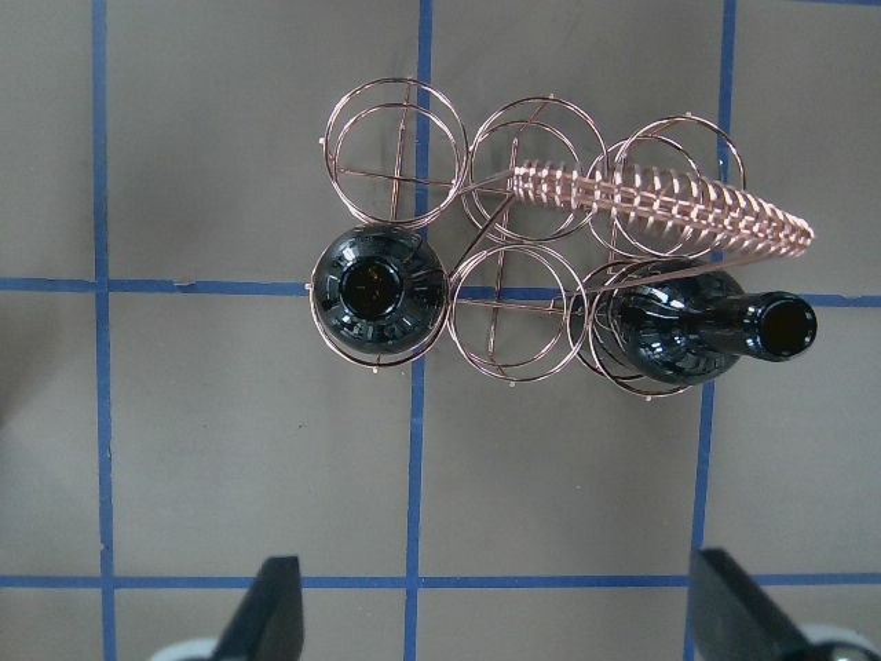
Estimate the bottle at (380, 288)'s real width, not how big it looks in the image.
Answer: 74 mm
